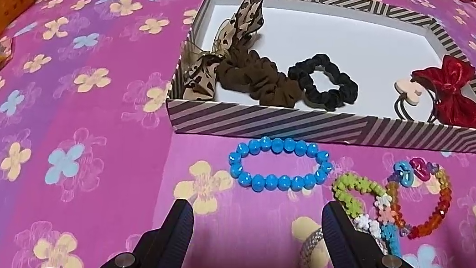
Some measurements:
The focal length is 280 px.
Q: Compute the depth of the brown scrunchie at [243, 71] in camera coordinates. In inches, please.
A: Estimated at 9.3 inches.
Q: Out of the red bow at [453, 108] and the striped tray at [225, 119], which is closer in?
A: The striped tray is closer to the camera.
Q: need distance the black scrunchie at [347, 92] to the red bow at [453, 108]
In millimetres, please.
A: ~127 millimetres
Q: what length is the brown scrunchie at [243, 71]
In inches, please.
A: That's around 3.0 inches.
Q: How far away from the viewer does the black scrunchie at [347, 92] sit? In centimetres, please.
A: It's about 24.3 centimetres away.
